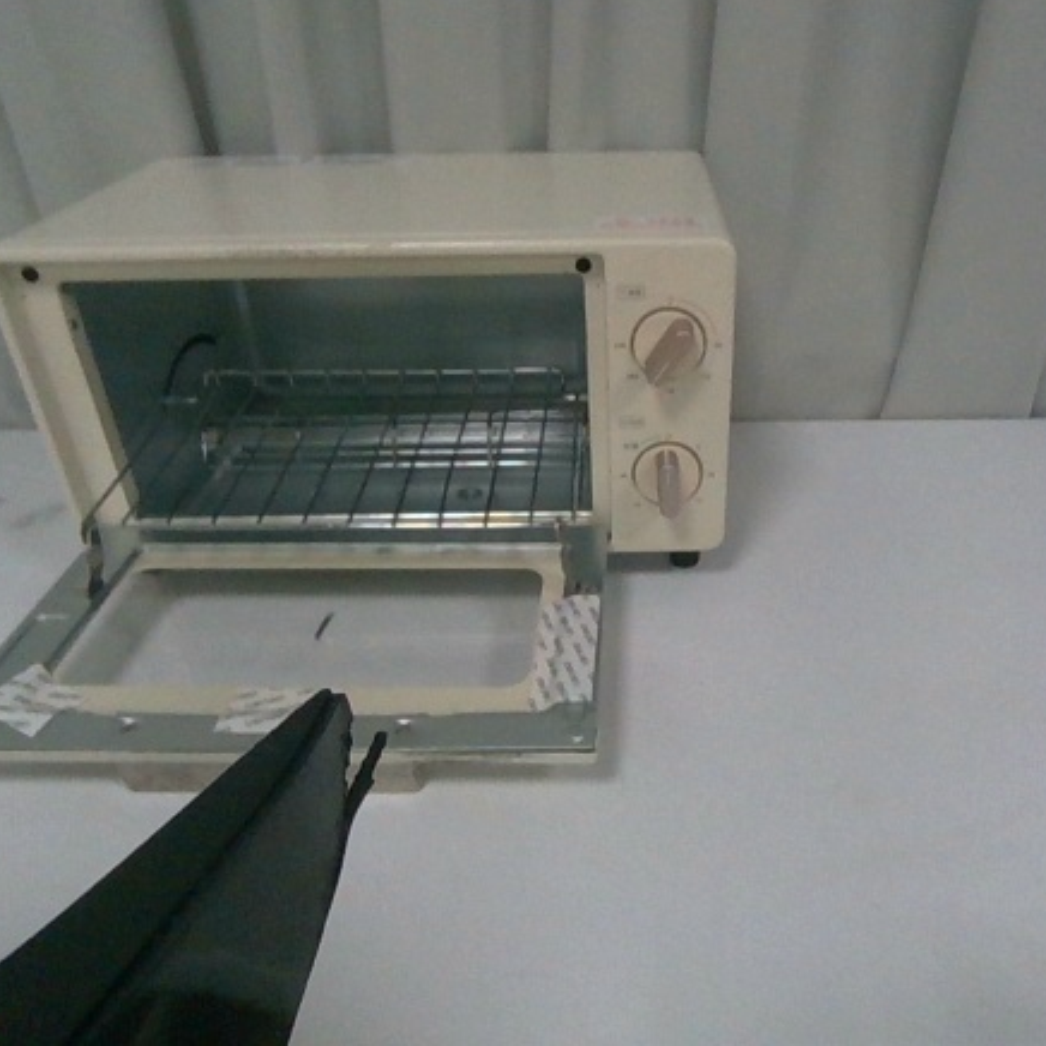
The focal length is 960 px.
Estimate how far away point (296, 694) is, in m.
0.406
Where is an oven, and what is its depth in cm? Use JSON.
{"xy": [363, 409], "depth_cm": 62.7}
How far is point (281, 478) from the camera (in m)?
0.561
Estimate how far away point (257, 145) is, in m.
0.609
